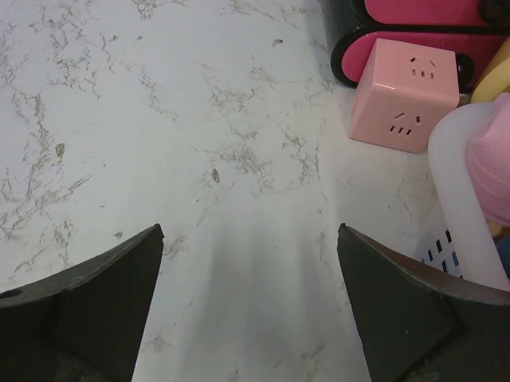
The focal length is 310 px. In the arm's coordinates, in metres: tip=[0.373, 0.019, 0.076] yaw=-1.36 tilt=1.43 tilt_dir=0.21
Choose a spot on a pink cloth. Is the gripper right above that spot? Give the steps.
Pink cloth: pixel (488, 149)
Going straight down, the gripper lands at: (247, 275)
Offset right in the picture ≈ 0.090 m
Offset up in the picture ≈ 0.013 m
Picture right, in the arm's axes = (cos(yaw), sin(yaw)) = (cos(-1.36), sin(-1.36)) = (0.209, -0.978)
Picture up, in the arm's axes = (-sin(yaw), cos(yaw)) = (0.978, 0.209)
Move = offset right · picture right + offset up · picture up = 0.090 · (0.209, -0.978) + 0.013 · (0.978, 0.209) = (0.032, -0.085) m
Goal = tip + move = (0.373, 0.019) + (0.032, -0.085) = (0.405, -0.066) m
Length of the move = √(0.032² + (-0.085)²) = 0.091 m
Lined up (within 0.02 m)? 0.091 ≥ 0.02, so no
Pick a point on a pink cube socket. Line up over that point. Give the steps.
Pink cube socket: pixel (408, 87)
Going straight down, the gripper lands at: (247, 275)
Offset right in the picture ≈ 0.108 m
Offset up in the picture ≈ 0.109 m
Picture right, in the arm's axes = (cos(yaw), sin(yaw)) = (cos(-1.36), sin(-1.36)) = (0.209, -0.978)
Picture up, in the arm's axes = (-sin(yaw), cos(yaw)) = (0.978, 0.209)
Move = offset right · picture right + offset up · picture up = 0.108 · (0.209, -0.978) + 0.109 · (0.978, 0.209) = (0.129, -0.083) m
Goal = tip + move = (0.373, 0.019) + (0.129, -0.083) = (0.502, -0.064) m
Length of the move = √(0.129² + (-0.083)²) = 0.153 m
Lined up before moving (within 0.02 m)? 0.153 ≥ 0.02, so no
